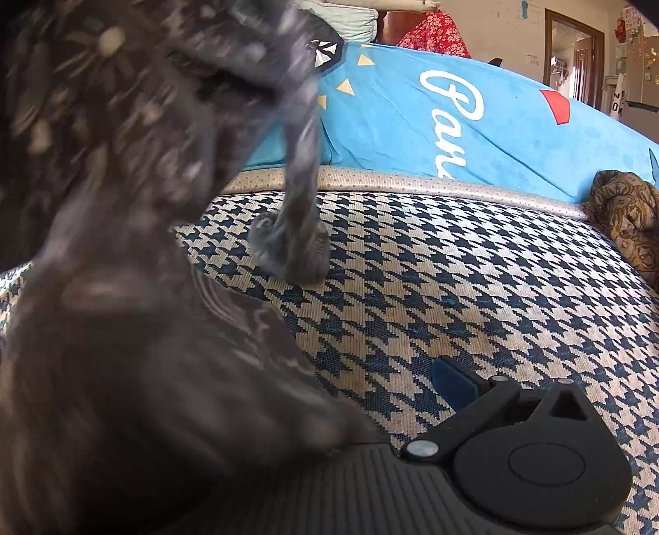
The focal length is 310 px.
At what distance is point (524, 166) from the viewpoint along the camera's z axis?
0.37m

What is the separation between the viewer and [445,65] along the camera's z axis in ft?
1.08

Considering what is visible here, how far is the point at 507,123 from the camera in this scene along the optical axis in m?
0.35

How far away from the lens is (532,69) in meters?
2.19

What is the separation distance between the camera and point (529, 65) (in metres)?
2.17

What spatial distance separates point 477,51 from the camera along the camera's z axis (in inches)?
91.25
